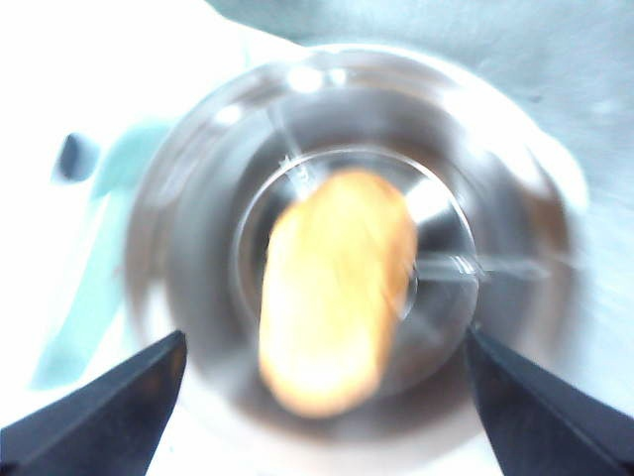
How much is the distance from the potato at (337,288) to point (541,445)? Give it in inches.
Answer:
The distance of the potato at (337,288) from point (541,445) is about 3.1 inches.
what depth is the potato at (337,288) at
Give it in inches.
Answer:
Relative to the camera, the potato at (337,288) sits at a depth of 6.0 inches.
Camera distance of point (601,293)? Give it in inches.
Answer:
Point (601,293) appears at a camera distance of 10.6 inches.
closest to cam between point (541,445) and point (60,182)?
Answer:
Comparing how far point (541,445) and point (60,182) are from the camera, the nearer is point (541,445).
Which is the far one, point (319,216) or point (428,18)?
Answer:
Of point (319,216) and point (428,18), the camera is farther from point (428,18).
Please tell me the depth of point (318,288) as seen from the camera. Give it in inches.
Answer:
In this image, the depth of point (318,288) is roughly 6.0 inches.
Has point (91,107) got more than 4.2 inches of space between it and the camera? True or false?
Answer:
True.
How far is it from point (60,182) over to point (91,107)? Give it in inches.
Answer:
Going straight from point (60,182) to point (91,107) covers 1.5 inches.
